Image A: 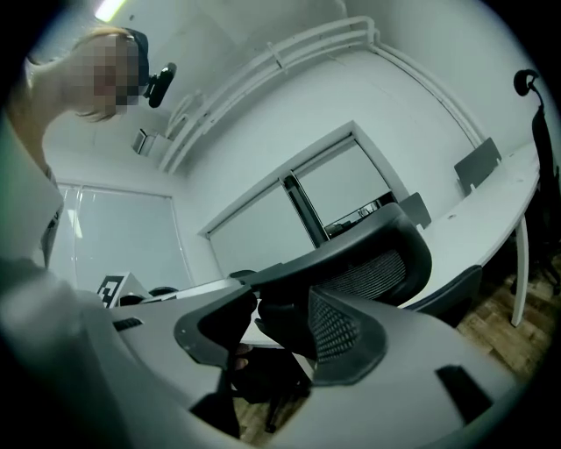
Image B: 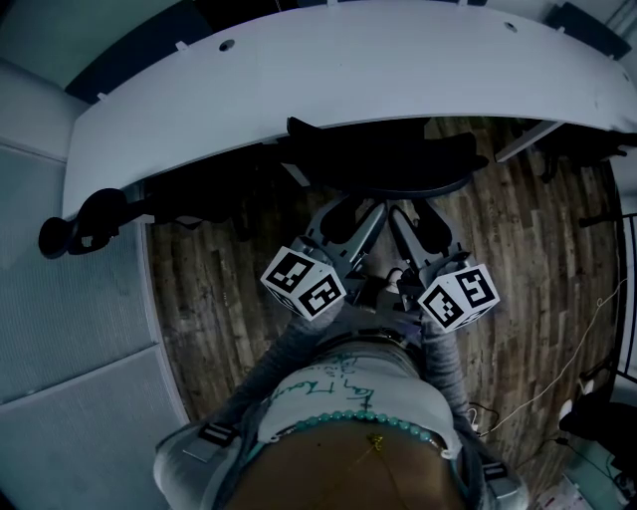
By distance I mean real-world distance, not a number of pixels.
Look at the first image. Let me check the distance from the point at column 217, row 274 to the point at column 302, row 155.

Approx. 1.67m

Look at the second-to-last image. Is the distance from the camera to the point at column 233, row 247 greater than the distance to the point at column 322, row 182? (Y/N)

Y

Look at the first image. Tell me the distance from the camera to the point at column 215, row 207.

Approx. 1.45m

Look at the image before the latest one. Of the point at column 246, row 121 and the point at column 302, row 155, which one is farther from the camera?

The point at column 246, row 121

